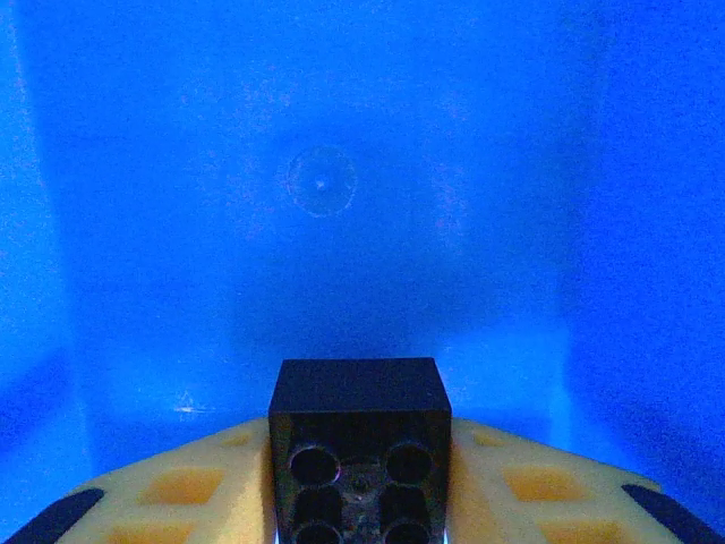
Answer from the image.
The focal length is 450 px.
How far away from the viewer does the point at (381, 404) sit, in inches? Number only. 3.2
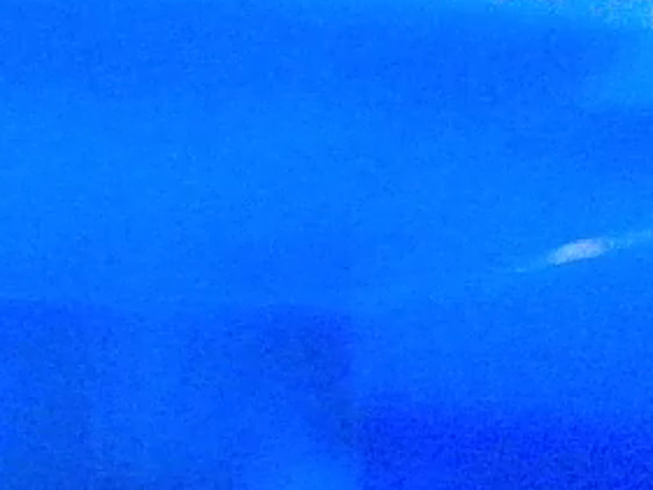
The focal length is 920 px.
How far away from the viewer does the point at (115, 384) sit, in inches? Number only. 5.4
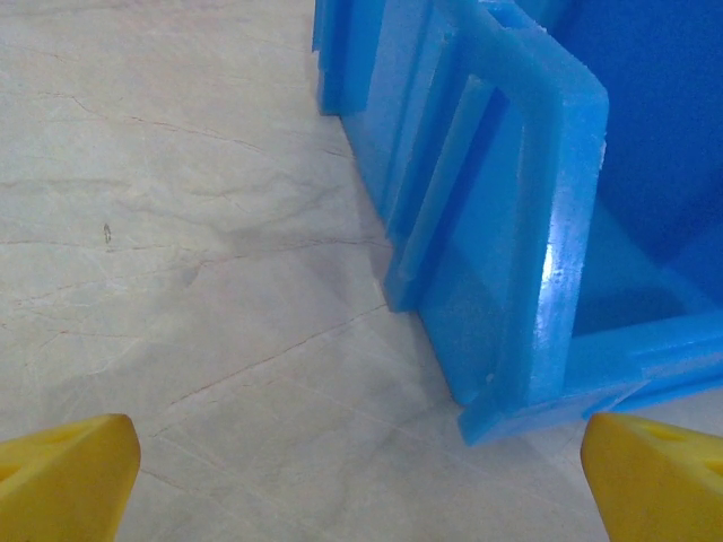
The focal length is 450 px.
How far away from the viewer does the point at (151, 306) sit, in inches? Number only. 6.5
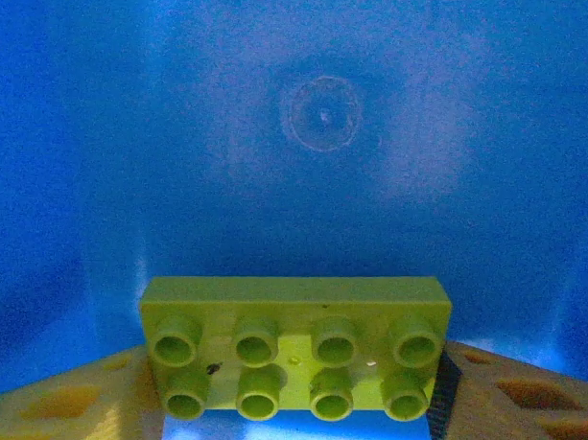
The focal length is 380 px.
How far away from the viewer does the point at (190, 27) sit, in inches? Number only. 3.2
